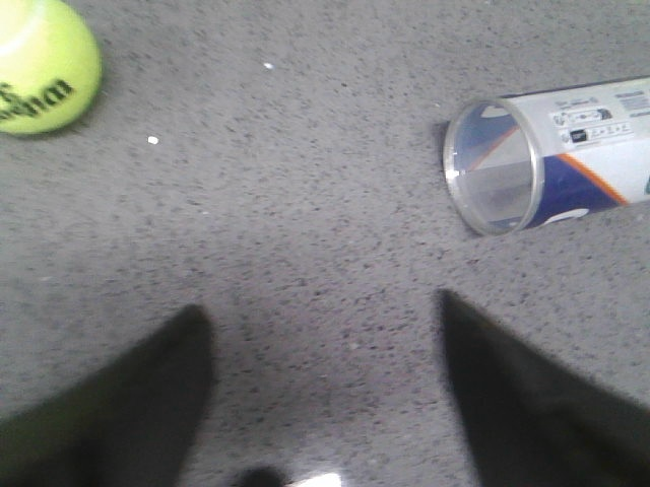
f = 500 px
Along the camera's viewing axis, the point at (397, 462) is 240 millimeters out.
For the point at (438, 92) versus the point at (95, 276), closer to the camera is the point at (95, 276).
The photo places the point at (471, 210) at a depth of 297 millimeters.
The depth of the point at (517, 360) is 87 millimeters.
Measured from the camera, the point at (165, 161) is 267 millimeters away.
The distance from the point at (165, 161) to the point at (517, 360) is 223 millimeters.
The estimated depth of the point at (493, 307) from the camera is 280 millimeters.
